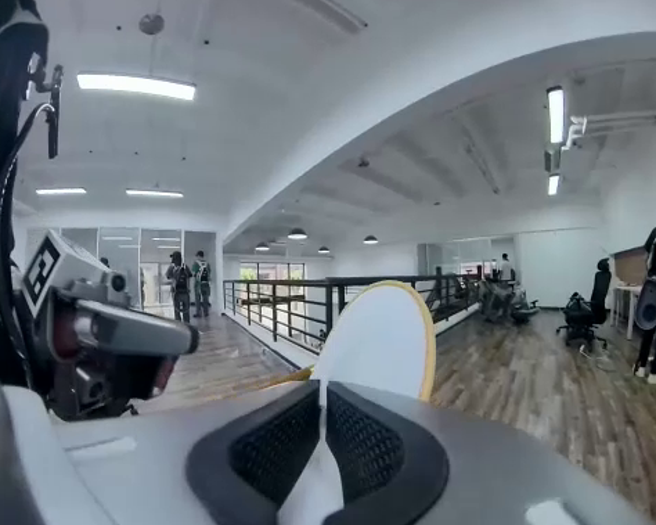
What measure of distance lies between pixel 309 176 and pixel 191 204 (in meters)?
4.07

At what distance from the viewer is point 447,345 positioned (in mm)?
2613

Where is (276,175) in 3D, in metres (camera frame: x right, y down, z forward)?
(-0.748, -1.273, 2.880)

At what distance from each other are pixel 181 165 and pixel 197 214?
125.8cm

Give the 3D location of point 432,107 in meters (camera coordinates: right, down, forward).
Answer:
(0.700, -1.055, 1.153)

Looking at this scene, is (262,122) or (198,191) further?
(198,191)

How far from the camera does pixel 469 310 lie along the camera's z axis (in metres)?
4.41

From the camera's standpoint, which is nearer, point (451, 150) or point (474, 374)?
point (474, 374)

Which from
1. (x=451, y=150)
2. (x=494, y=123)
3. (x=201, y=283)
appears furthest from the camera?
(x=201, y=283)

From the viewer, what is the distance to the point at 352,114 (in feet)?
5.40

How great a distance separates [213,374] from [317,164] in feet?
8.07

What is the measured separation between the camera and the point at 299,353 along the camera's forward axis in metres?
2.32

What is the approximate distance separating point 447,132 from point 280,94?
274.8 centimetres

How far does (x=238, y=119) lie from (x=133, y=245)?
12.803 feet

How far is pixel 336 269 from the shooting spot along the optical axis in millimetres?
6179

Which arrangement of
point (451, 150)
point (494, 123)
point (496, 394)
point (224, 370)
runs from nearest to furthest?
point (496, 394)
point (224, 370)
point (494, 123)
point (451, 150)

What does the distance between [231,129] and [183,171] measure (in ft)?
6.84

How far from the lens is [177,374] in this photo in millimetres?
1799

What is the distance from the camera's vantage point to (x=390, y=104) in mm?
1303

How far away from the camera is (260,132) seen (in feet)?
10.56

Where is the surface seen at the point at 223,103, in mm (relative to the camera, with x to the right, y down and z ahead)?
(-1525, -2380, 2495)

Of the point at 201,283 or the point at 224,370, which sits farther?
the point at 201,283

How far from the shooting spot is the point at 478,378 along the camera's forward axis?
1.60 m
